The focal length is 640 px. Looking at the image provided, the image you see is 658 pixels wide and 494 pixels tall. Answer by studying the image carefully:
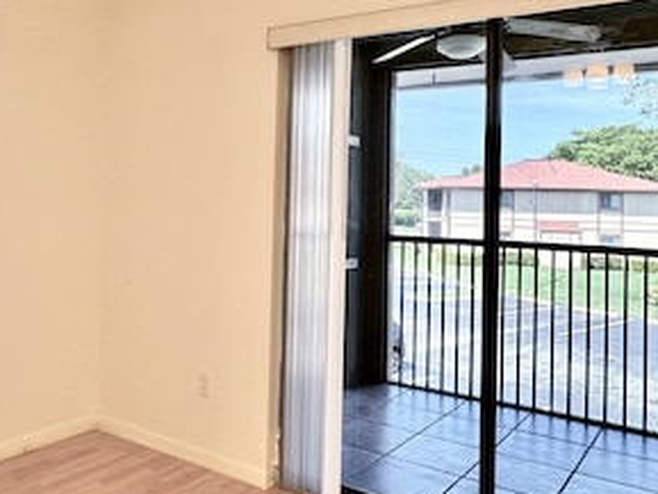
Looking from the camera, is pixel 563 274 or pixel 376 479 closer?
pixel 376 479

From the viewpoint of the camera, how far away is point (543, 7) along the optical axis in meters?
2.11

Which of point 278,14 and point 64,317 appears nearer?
point 278,14

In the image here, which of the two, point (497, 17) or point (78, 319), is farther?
point (78, 319)

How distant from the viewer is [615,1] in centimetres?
200

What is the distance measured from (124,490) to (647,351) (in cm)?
267

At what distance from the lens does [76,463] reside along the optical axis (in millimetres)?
2952

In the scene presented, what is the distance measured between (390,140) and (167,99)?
1333 millimetres

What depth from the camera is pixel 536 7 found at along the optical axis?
6.94ft

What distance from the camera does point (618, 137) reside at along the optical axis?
326 cm

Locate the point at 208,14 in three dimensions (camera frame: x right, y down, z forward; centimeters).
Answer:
(-57, -110, 289)

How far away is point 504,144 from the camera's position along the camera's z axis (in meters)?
2.40

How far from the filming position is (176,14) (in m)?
3.00

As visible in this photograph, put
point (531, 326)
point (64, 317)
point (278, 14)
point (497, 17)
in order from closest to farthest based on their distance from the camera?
point (497, 17) < point (278, 14) < point (64, 317) < point (531, 326)

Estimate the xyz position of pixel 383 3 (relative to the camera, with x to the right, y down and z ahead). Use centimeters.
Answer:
(21, -95, 241)

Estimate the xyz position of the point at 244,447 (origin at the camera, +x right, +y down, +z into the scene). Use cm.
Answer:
(-38, 86, 290)

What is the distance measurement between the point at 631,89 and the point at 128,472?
117 inches

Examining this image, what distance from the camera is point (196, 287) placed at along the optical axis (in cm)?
301

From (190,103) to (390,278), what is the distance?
1.70m

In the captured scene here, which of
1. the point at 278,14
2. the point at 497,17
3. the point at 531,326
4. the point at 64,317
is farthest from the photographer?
the point at 531,326

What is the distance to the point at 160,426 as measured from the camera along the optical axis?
10.4 ft

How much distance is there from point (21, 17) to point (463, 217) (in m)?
2.40

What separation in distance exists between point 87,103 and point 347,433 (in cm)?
215
